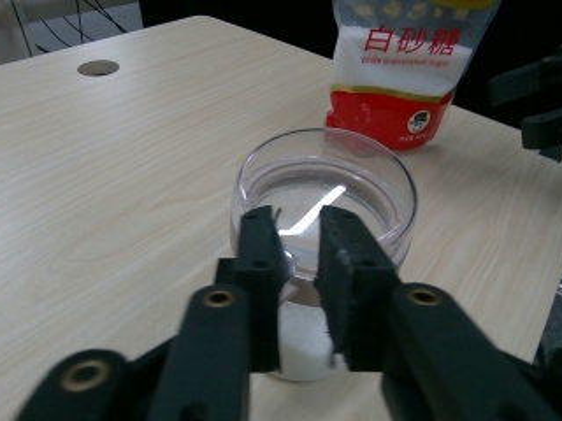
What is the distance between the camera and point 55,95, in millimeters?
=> That's 407mm.
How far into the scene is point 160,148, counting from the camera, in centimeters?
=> I'd say 35.0cm.
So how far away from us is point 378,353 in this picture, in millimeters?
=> Around 82mm.
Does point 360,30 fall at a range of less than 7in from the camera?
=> nope
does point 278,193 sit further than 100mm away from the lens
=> yep
